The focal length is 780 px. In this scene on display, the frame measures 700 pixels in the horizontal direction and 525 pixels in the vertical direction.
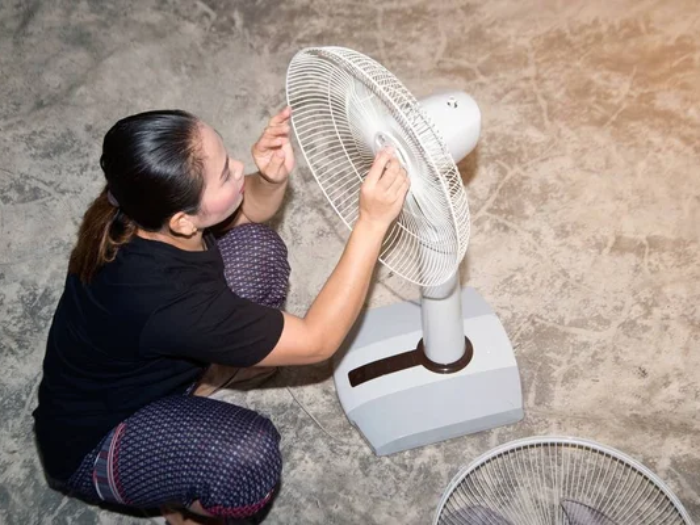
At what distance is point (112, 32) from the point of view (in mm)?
2651

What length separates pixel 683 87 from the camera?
225 centimetres

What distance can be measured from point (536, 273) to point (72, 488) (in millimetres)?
1194

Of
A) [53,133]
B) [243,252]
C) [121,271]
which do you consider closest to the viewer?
[121,271]

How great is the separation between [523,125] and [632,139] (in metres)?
0.30

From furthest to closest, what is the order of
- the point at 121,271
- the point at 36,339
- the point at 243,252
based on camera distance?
1. the point at 36,339
2. the point at 243,252
3. the point at 121,271

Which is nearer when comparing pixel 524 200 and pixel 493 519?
pixel 493 519

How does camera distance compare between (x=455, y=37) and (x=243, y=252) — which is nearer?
(x=243, y=252)

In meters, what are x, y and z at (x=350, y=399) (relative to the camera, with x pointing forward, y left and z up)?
(1.75, 0.00, -0.31)

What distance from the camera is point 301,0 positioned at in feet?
8.78

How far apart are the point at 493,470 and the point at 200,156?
93 centimetres

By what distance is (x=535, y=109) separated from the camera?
228cm

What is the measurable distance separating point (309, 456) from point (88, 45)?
5.37 feet

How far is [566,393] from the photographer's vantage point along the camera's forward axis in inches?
70.8

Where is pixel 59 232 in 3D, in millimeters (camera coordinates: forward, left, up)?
(2214, 822, 84)

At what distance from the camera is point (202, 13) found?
2689mm

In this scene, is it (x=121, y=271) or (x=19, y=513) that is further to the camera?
(x=19, y=513)

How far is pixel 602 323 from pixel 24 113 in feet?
6.07

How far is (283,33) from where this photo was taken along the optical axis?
2599mm

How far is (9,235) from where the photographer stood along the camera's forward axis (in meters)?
2.21

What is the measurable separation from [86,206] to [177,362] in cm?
104

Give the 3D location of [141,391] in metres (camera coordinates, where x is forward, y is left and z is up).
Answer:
(1.41, 0.38, -0.23)

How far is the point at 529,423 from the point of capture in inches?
69.6
